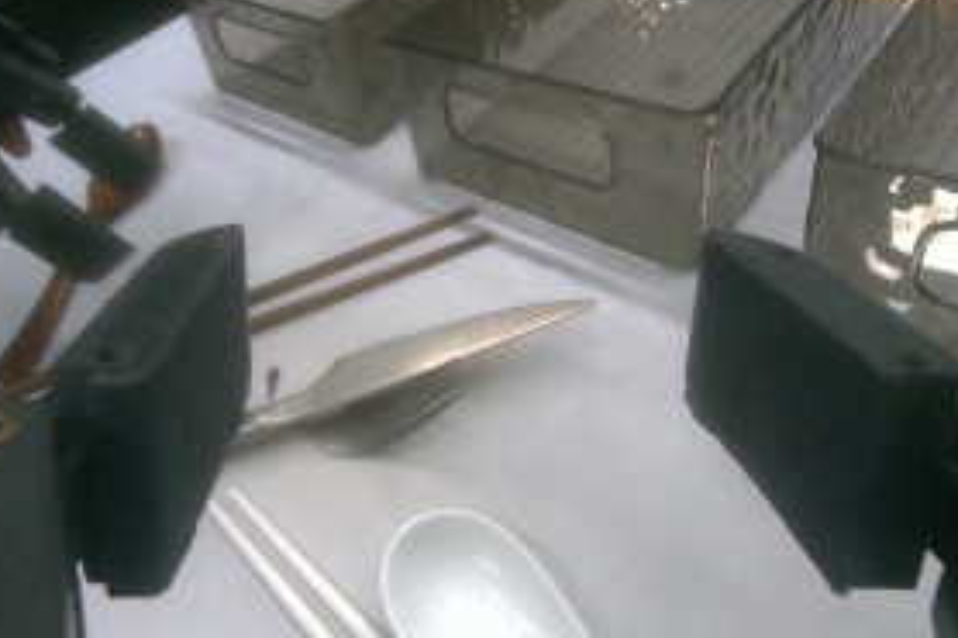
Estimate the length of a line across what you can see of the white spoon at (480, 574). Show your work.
Real size ≈ 4.5 cm
Edges: (384, 574), (546, 574)
Apparent size = 546 - 384 = 162 px
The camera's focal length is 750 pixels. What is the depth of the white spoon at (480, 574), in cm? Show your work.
Distance = focal length · real size / apparent size = 750 · 4.5 / 162 = 20.8 cm
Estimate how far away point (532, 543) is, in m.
0.228
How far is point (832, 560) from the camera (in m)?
0.075
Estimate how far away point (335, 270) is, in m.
0.341
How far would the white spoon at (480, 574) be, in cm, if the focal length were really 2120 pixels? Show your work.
Distance = focal length · real size / apparent size = 2120 · 4.5 / 162 = 58.9 cm
